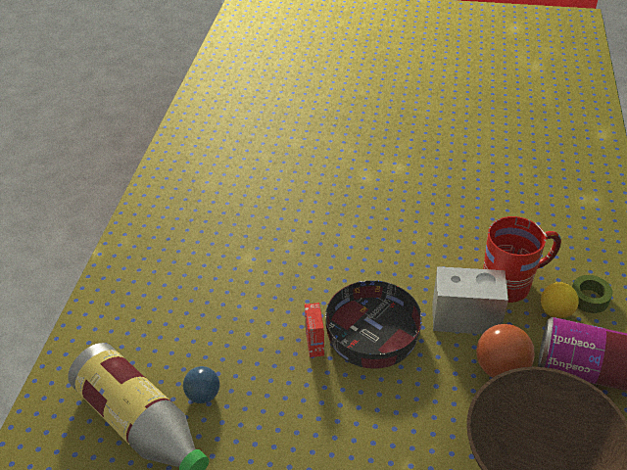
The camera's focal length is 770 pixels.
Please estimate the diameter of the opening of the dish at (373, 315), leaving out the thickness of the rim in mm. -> 117 millimeters
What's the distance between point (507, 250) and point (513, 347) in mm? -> 190 millimeters
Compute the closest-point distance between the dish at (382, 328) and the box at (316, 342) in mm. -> 6 millimeters
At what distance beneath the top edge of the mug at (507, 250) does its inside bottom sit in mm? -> 88 millimeters
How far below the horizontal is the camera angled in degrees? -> 44°
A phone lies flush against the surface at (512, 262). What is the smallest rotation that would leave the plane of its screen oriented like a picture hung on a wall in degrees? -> 2°
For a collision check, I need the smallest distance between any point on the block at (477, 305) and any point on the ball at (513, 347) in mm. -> 20 millimeters
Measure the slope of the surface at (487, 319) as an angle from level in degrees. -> 90°
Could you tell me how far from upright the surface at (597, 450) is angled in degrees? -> 44°
